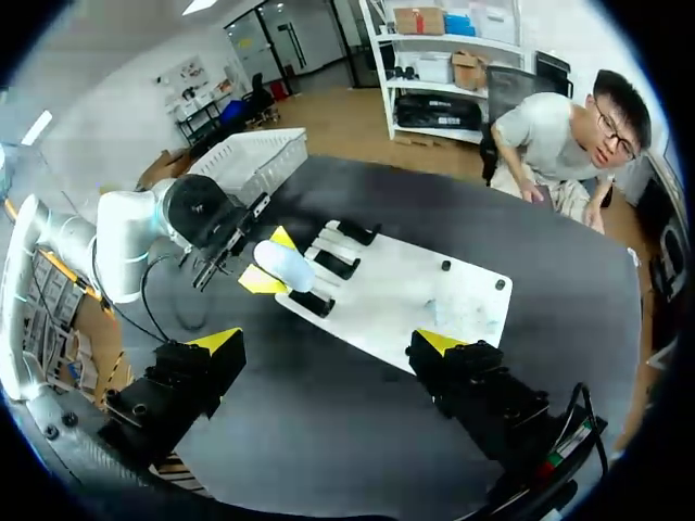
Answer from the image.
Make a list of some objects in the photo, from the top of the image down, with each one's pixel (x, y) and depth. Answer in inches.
1. white metal shelf: [400, 83], 53.8 in
2. white storage box: [202, 100], 110.9 in
3. black office chair: [261, 107], 112.0 in
4. white storage box: [185, 109], 102.4 in
5. black case: [414, 111], 62.1 in
6. white metal shelf: [475, 137], 55.9 in
7. cardboard box: [168, 165], 86.6 in
8. white plastic basket: [247, 166], 24.5 in
9. white board: [397, 289], 11.1 in

